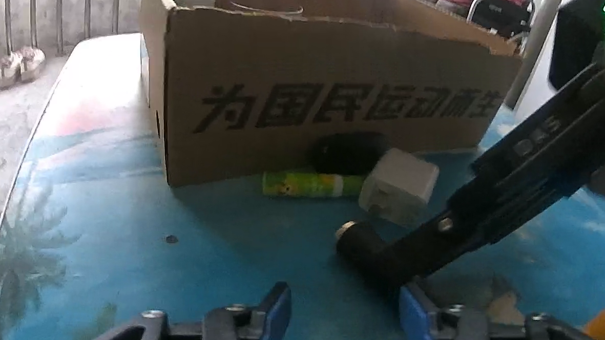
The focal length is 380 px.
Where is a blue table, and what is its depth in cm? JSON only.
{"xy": [148, 241], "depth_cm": 19.4}
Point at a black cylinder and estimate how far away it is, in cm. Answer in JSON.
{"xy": [358, 244], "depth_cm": 20.6}
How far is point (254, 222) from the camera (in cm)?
22.9
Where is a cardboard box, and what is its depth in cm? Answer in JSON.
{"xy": [322, 93], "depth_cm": 24.0}
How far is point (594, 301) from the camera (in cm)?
24.6
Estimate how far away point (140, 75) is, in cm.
34.5
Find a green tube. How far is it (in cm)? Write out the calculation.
Position in the image: (310, 185)
Endpoints: (261, 183), (361, 187)
Size in the image = sqrt((361 - 261)^2 + (187 - 183)^2) = 100 px
Actual size ≈ 6.8 cm
Distance = focal length * actual size / size in the image = 380 * 6.8 / 100 = 25.8 cm
